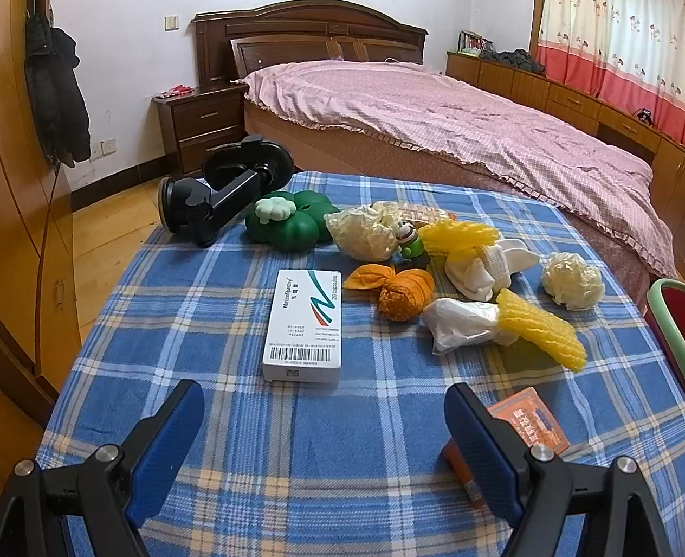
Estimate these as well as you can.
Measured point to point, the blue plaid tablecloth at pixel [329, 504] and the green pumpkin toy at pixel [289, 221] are 23.6 centimetres apart.
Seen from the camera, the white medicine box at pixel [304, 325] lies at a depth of 22.0 centimetres.
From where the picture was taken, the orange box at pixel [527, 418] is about 14.4 centimetres away.
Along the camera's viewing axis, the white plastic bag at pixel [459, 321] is 22.2 centimetres out.
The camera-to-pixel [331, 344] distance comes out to 21.0 centimetres.
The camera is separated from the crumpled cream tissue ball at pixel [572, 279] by 25.0 centimetres.
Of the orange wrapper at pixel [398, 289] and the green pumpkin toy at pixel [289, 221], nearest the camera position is the orange wrapper.
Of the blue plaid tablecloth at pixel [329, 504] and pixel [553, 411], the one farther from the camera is pixel [553, 411].
